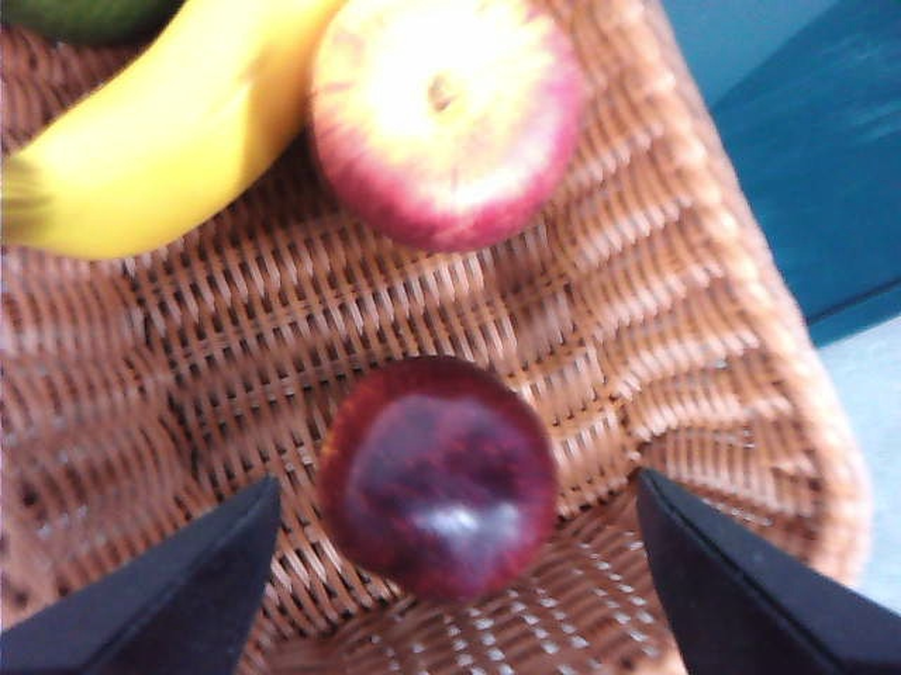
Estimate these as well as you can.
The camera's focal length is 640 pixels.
Copying the photo's arrangement of the yellow banana and the red apple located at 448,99 onto a shelf, which side would the yellow banana occupy, right or left?
Options: right | left
left

When swapping the dark maroon plum and the yellow banana, which object travels toward the left of the frame: the dark maroon plum or the yellow banana?
Options: the yellow banana | the dark maroon plum
the dark maroon plum

Ranked by vertical place in the image, with rank 1 nearest the top edge, which of the dark maroon plum or the yellow banana has the lower-numbered rank?
Options: the yellow banana | the dark maroon plum
the yellow banana

In pixel coordinates with the origin at the top-left and y increasing downward, which has the larger y value: the dark maroon plum or the red apple?
Options: the dark maroon plum | the red apple
the dark maroon plum

If the image were flipped top to bottom before planning, on which side, left or right, would the wicker basket located at 176,373 appear?
Options: right | left
left

